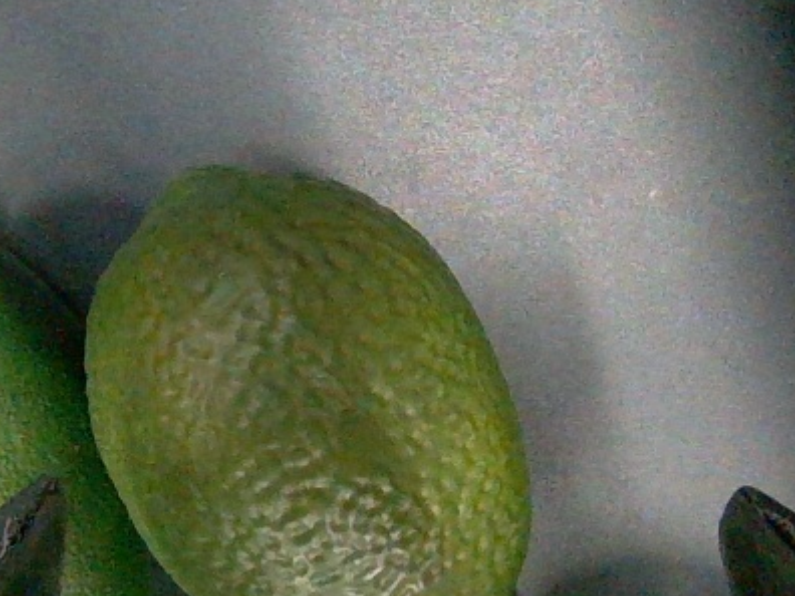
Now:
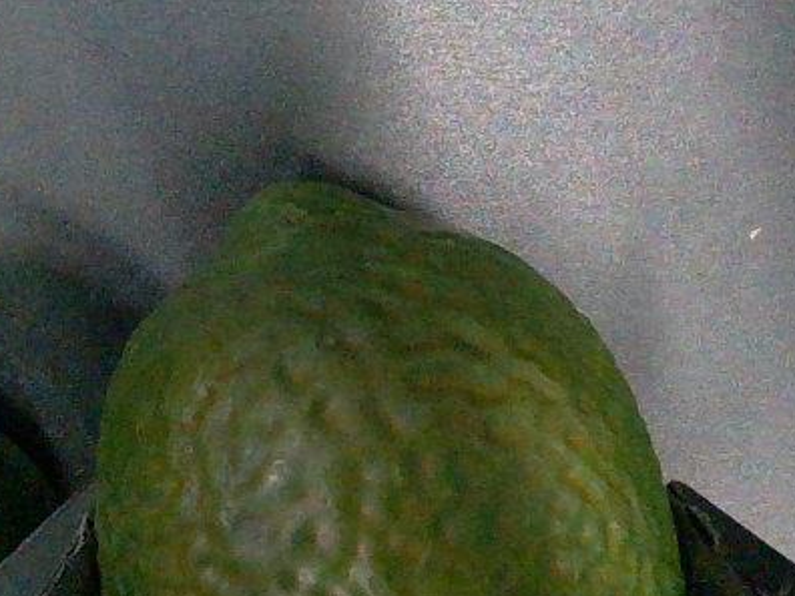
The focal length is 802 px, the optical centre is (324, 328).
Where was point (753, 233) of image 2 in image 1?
[653, 192]
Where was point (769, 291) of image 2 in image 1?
[661, 233]
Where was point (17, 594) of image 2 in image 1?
on the gripper
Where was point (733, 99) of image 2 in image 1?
[631, 89]
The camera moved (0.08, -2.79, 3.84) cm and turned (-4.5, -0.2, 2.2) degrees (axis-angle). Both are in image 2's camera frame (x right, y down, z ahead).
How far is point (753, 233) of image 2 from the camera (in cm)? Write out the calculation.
In image 1: (653, 192)
Lens distortion: small
Without the rotation = (653, 192) rotated by (4.5, 0.2, -2.2) degrees = (655, 113)
Shift in y = 113 - 233 = -120 px
Pixels from centre = 113 - 328 = -215 px
Depth = (focal length * move down - pixels from centre * move ahead) / shift = (802 * (-2.79) - (-215) * 3.84) / (-120) = (-2237.58 - (-825.6)) / (-120) = -1411.98 / (-120) = 11.8 cm
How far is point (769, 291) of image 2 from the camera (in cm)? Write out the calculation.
In image 1: (661, 233)
Lens distortion: small
Without the rotation = (661, 233) rotated by (4.5, 0.2, -2.2) degrees = (664, 155)
Shift in y = 155 - 291 = -136 px
Pixels from centre = 155 - 328 = -173 px
Depth = (focal length * move down - pixels from centre * move ahead) / shift = (802 * (-2.79) - (-173) * 3.84) / (-136) = (-2237.58 - (-664.32)) / (-136) = -1573.26 / (-136) = 11.6 cm
